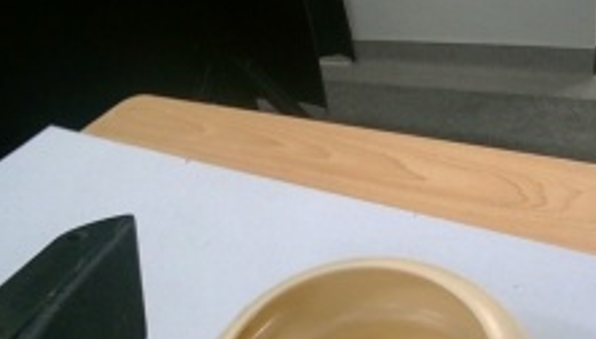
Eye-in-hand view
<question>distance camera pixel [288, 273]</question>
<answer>33.2cm</answer>
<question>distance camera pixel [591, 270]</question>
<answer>27.6cm</answer>
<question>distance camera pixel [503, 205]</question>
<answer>35.5cm</answer>
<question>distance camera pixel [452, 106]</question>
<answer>160.9cm</answer>
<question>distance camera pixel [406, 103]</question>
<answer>167.6cm</answer>
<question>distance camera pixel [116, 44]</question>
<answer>137.2cm</answer>
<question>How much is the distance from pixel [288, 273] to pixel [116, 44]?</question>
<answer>116.7cm</answer>
